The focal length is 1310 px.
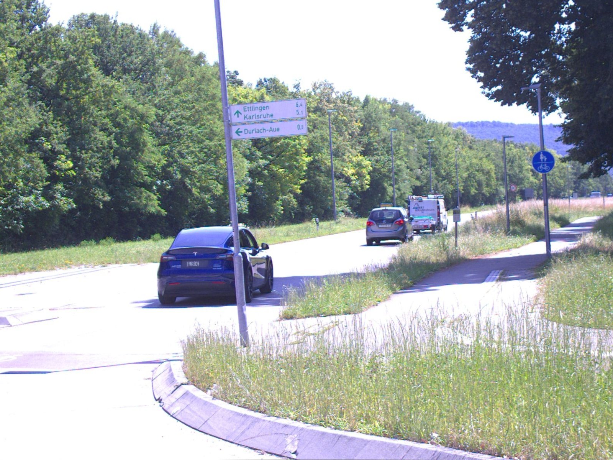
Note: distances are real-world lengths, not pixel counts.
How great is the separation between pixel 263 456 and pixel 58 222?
63.8m

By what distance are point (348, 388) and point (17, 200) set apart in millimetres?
59722

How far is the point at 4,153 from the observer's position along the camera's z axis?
58158 millimetres

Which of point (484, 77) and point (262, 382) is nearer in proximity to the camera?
point (262, 382)

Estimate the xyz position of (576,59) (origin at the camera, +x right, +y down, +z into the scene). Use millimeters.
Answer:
(8694, -5444, 42106)

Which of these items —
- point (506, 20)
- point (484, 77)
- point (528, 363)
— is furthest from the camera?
point (484, 77)

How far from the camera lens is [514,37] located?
35.8 metres

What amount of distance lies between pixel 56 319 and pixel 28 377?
9.44 metres

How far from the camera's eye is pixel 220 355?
11652 millimetres

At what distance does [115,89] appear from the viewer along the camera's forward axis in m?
75.4

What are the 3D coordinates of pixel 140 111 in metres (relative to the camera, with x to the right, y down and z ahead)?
(-9.91, -7.05, 78.60)

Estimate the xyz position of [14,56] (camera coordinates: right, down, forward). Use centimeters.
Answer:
(-1335, -789, 6022)

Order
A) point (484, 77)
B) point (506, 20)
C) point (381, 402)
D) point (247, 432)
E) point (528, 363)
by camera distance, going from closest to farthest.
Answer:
point (381, 402) → point (247, 432) → point (528, 363) → point (506, 20) → point (484, 77)

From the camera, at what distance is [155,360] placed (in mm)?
16080

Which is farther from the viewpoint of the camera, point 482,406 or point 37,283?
point 37,283

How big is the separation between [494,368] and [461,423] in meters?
0.68

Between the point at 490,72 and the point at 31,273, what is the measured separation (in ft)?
51.3

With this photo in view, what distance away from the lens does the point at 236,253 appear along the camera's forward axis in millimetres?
26439

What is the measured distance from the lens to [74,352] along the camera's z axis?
17387 millimetres

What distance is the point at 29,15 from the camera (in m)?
62.5

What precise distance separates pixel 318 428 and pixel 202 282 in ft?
58.0

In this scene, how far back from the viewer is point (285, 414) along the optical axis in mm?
9364

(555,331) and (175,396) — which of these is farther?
(175,396)
